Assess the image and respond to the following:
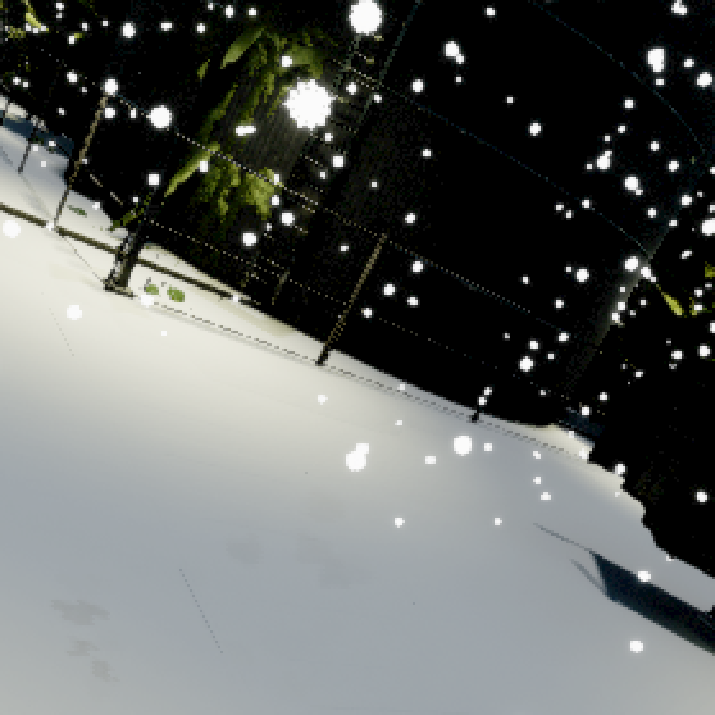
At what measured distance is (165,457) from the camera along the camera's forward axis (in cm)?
964

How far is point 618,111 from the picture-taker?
20.9m

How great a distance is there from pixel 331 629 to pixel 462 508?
625 centimetres

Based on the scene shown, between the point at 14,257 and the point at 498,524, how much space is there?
9.58m

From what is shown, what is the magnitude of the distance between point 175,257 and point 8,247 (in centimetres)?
642

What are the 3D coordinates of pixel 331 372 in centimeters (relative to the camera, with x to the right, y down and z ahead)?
(-58, 40, 1806)

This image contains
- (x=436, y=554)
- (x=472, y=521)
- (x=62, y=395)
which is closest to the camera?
(x=62, y=395)

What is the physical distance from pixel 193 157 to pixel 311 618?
15194 mm

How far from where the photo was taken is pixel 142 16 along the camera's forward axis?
76.7 feet

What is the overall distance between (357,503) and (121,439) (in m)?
3.49

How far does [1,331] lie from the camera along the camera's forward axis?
35.8ft

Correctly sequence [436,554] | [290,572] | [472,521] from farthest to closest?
1. [472,521]
2. [436,554]
3. [290,572]

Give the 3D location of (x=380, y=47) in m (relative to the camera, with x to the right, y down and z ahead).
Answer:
(0.51, -7.06, 19.62)

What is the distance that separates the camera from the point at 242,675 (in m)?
6.30

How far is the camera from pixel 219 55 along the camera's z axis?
582 inches

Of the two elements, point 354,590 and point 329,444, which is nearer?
point 354,590

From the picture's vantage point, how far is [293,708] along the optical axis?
245 inches

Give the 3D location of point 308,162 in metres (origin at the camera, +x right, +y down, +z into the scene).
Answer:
(-1.19, -4.59, 20.17)

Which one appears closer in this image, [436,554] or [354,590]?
[354,590]

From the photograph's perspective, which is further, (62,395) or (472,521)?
(472,521)

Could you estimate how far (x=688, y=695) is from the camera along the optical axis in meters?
10.6

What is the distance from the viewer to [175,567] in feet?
24.2

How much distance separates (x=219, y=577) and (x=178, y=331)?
315 inches
